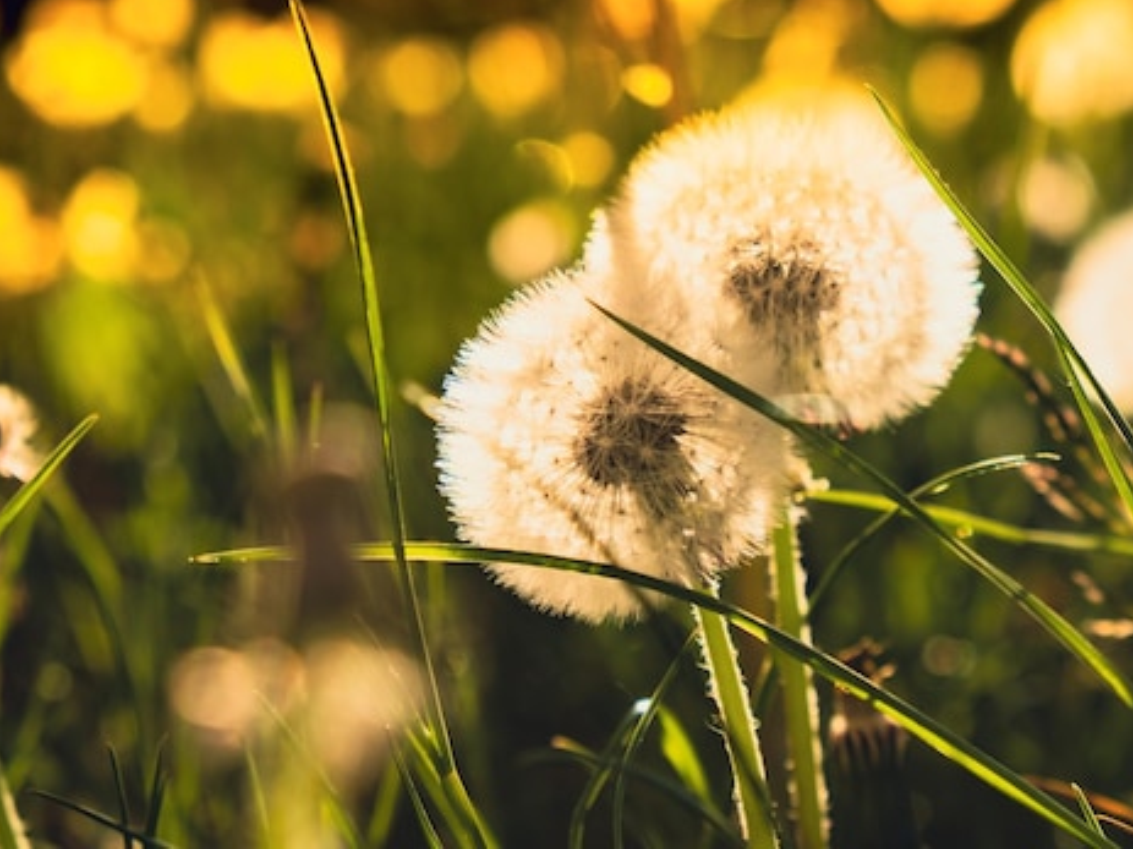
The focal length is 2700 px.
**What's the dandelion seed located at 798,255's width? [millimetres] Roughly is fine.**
46 mm

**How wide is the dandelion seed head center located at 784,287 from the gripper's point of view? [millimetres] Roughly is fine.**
14 mm

